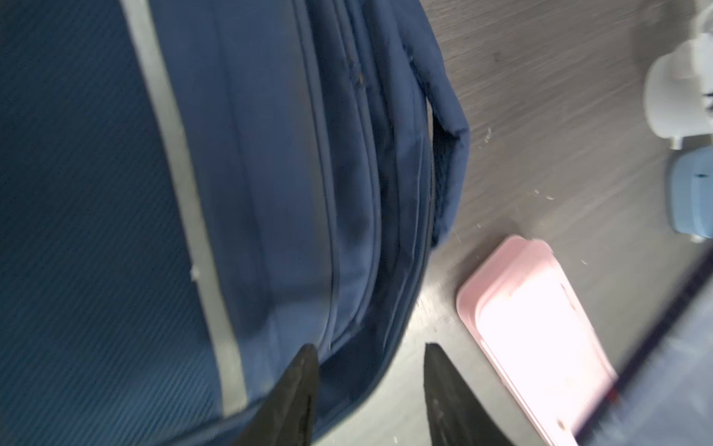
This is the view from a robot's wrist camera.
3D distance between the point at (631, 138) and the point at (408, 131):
0.308 meters
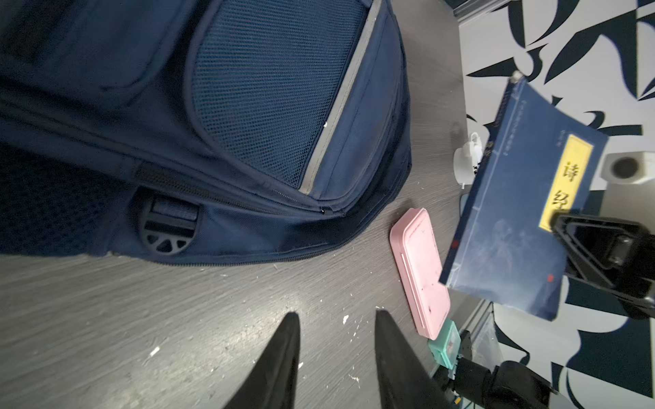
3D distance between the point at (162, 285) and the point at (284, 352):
0.151 meters
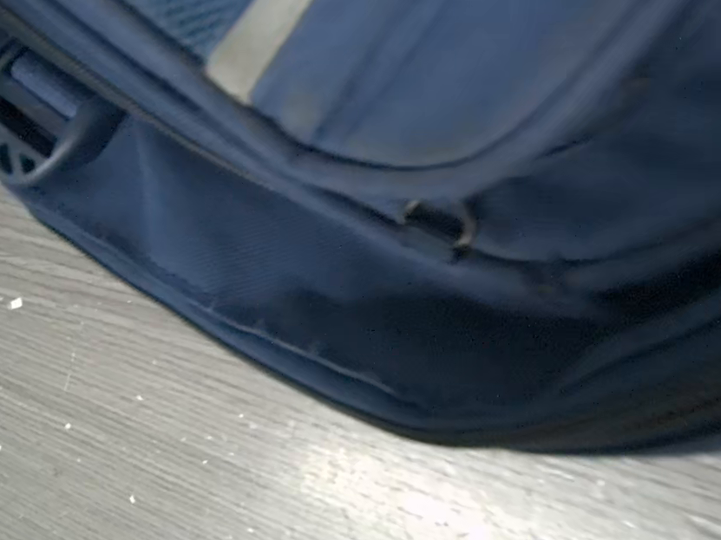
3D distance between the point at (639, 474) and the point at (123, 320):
0.166 meters
